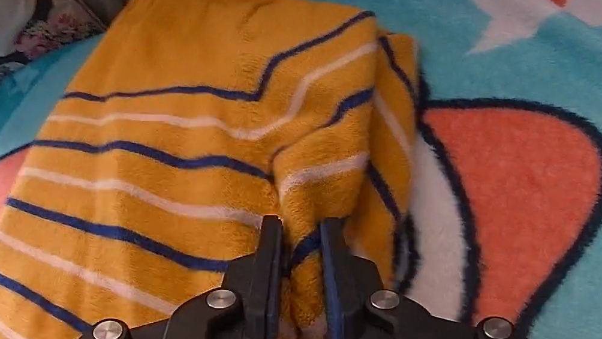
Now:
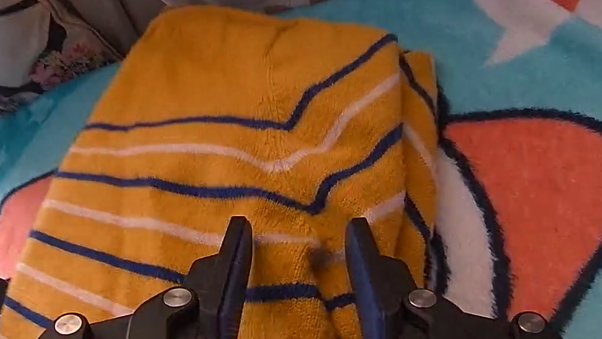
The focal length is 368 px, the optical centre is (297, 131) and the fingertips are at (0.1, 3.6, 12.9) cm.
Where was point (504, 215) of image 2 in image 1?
[479, 205]
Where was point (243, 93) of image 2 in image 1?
[217, 64]
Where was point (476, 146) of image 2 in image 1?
[454, 133]
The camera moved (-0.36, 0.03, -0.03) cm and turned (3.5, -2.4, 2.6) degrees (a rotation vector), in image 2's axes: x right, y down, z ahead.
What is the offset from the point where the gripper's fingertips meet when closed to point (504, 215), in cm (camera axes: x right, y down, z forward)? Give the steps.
Match in image 1: (479, 205)
Lens distortion: too large to triangulate
Depth by eye ≈ 15.0 cm
Right of the camera ≈ 9.7 cm
Down from the camera ≈ 4.0 cm
Offset = (right, down, depth) − fingertips = (9.7, 4.0, 15.0) − (0.1, 3.6, 12.9) = (9.6, 0.4, 2.1) cm
Between the fingers? no
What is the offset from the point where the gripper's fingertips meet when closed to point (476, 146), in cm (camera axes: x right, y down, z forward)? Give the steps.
Match in image 1: (454, 133)
Lens distortion: too large to triangulate
Depth by eye ≈ 17.7 cm
Right of the camera ≈ 9.4 cm
Down from the camera ≈ 0.8 cm
Offset = (right, down, depth) − fingertips = (9.4, 0.8, 17.7) − (0.1, 3.6, 12.9) = (9.3, -2.8, 4.8) cm
Between the fingers? no
